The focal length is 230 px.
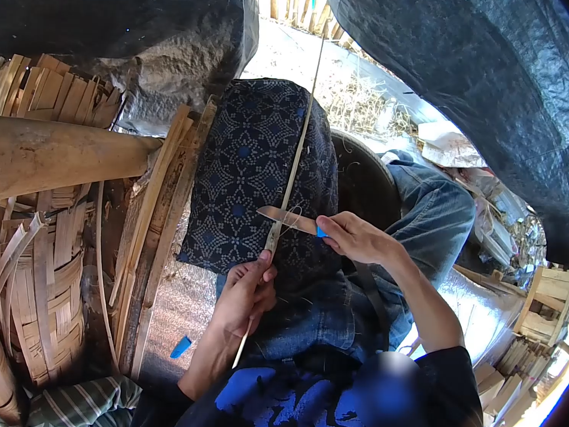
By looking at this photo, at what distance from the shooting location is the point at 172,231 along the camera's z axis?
0.434 metres

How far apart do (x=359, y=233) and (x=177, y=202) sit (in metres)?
0.334

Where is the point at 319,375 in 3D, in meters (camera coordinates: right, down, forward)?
(0.053, 0.217, 0.257)

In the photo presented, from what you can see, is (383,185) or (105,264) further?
(383,185)

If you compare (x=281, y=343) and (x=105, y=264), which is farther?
(x=105, y=264)

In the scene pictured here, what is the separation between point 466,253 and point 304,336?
58.16 inches

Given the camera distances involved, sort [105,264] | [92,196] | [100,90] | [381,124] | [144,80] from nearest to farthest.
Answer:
[100,90] < [92,196] < [105,264] < [144,80] < [381,124]

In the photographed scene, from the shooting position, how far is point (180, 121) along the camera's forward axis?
373 mm

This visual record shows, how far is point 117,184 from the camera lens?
1.484ft

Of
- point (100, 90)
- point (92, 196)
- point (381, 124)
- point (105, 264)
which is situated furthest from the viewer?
point (381, 124)

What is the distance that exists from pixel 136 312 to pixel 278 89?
23.17 inches

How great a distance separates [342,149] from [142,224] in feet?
1.822

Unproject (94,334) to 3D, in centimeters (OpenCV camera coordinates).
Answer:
(-58.1, 40.2, 48.2)

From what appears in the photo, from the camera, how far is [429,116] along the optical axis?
964 millimetres

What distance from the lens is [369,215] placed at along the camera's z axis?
2.308 ft

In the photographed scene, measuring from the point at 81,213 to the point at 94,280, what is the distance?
262 millimetres

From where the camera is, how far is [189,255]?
0.327m

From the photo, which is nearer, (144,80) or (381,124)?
(144,80)

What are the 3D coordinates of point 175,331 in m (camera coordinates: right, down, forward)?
(-0.263, 0.303, 0.488)

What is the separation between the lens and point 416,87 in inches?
20.14

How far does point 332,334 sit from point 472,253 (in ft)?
4.867

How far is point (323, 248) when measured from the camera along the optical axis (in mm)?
349

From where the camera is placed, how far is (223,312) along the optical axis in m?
0.261
